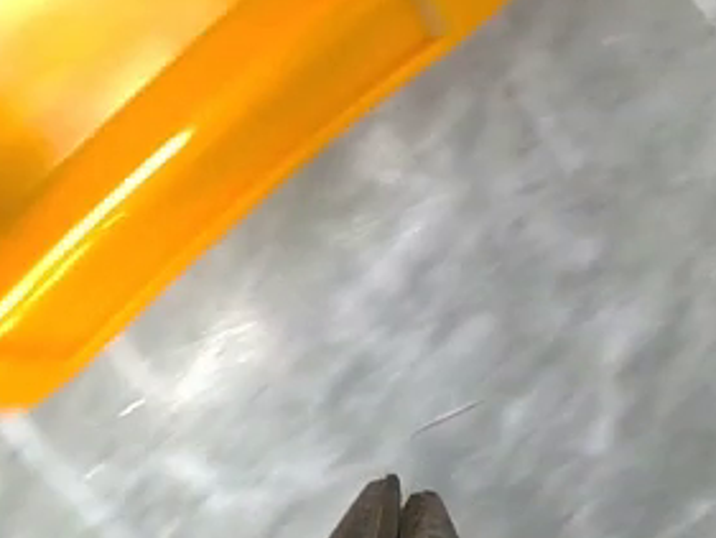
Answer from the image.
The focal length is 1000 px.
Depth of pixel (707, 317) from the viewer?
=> 23.5 centimeters
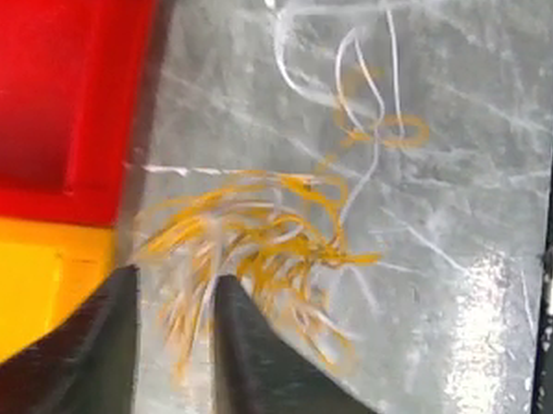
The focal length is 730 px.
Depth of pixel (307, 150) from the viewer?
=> 34.8 centimeters
